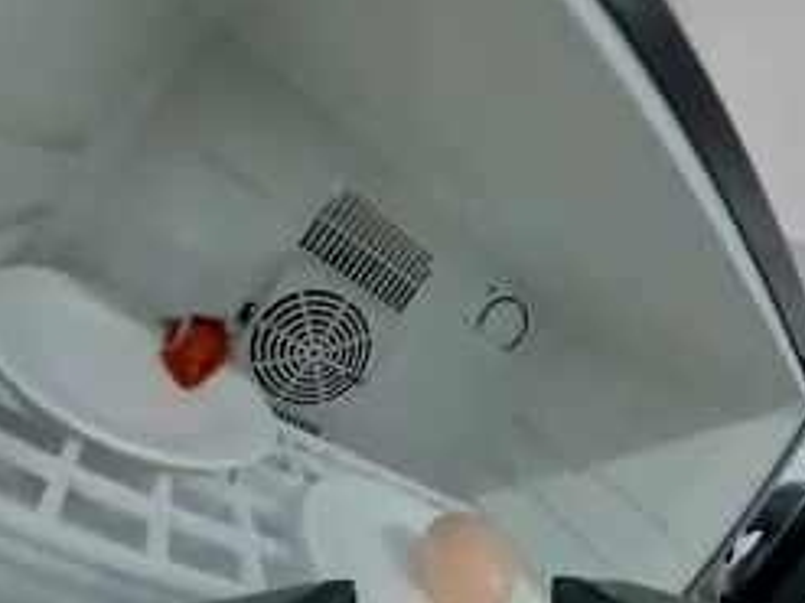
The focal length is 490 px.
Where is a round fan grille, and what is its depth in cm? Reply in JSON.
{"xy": [307, 343], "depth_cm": 30.6}
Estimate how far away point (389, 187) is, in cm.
30.5
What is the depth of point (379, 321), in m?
0.33
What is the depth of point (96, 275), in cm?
24.2
